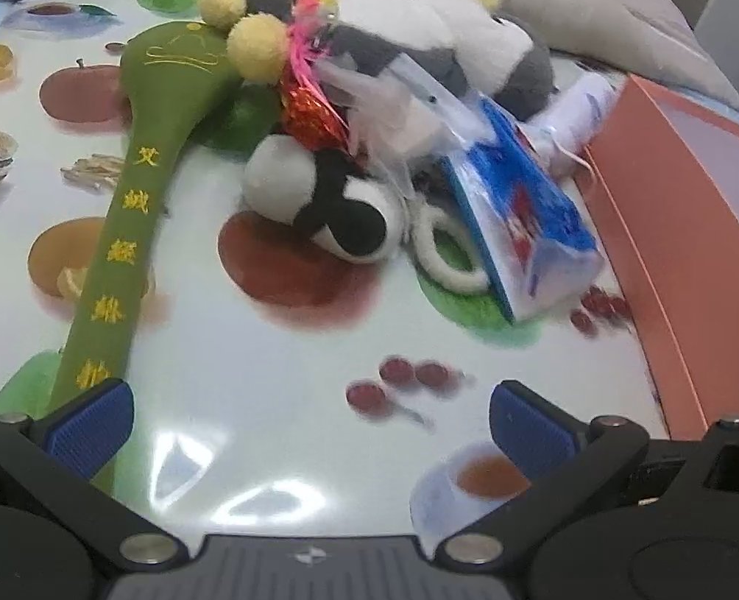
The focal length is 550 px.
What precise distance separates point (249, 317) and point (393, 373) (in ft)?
0.279

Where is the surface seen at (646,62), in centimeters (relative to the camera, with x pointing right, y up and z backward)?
(45.7, 36.8, -74.6)

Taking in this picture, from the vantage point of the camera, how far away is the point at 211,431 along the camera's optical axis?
0.821ft

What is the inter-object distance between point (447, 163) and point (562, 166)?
0.159m

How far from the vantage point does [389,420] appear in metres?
0.283

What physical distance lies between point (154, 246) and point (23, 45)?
29.2cm

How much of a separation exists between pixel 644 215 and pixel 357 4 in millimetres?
276

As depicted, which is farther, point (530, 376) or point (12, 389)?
point (530, 376)

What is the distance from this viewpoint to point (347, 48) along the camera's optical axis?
13.39 inches

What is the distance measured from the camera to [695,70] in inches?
33.30

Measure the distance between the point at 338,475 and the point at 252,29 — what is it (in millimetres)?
275

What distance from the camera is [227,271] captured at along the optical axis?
0.315 metres

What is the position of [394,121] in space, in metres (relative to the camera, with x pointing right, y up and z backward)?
(0.016, 0.107, -0.319)

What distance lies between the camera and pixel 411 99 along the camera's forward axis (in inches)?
12.98

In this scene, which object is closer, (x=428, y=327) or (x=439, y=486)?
(x=439, y=486)

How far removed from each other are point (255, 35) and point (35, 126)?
0.182 meters

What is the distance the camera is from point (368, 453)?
26.7cm

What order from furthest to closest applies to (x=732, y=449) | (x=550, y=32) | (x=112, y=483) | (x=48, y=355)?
(x=550, y=32) > (x=48, y=355) > (x=112, y=483) > (x=732, y=449)

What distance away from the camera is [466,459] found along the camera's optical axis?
0.280m

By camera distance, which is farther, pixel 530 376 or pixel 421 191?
pixel 421 191

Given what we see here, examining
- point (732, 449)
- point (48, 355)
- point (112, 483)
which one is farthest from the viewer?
point (48, 355)

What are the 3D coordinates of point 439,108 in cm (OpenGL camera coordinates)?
(5.0, 13.0, -35.9)

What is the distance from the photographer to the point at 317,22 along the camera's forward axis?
32.0cm
